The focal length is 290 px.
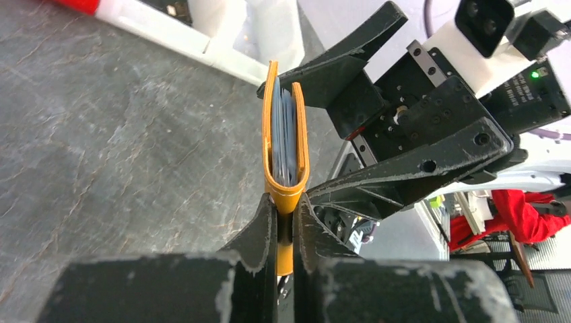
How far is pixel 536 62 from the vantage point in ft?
0.698

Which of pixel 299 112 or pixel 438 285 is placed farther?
pixel 299 112

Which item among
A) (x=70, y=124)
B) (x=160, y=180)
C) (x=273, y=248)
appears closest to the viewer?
(x=273, y=248)

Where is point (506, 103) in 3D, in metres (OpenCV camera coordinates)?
(0.172, -0.047, 0.230)

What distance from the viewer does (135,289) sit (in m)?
0.031

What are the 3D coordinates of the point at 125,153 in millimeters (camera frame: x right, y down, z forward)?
(-152, -9, 267)

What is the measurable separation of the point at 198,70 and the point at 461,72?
0.942ft

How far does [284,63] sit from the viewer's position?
0.421 metres

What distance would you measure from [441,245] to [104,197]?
952 mm

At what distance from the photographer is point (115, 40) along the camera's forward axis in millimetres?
288

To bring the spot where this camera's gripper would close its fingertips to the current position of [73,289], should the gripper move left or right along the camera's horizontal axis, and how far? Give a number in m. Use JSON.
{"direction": "left", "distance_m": 0.022}

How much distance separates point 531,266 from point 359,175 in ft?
14.914

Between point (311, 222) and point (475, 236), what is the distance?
5.301 feet

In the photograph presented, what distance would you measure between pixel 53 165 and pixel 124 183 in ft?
0.174

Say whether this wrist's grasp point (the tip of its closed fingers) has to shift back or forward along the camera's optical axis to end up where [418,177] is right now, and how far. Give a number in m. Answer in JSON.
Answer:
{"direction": "forward", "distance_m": 0.029}

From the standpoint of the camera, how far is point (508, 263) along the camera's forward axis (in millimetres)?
3290

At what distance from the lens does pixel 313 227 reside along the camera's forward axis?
0.097 m

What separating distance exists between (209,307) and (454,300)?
2.6 centimetres

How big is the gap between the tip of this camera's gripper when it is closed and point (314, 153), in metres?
0.365

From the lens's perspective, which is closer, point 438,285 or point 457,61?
point 438,285

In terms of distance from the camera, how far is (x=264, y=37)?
459 mm

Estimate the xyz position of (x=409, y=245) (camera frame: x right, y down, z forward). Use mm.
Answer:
(294, 206, 718)

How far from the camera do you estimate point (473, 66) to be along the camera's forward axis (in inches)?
7.76

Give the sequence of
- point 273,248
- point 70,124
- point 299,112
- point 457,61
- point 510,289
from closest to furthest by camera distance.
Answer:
point 273,248 → point 299,112 → point 457,61 → point 70,124 → point 510,289

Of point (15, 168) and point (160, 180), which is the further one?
point (160, 180)

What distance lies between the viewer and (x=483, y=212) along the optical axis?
4.414 feet

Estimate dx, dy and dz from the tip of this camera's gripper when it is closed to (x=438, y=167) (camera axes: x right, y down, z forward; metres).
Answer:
(0.090, -0.015, 0.024)
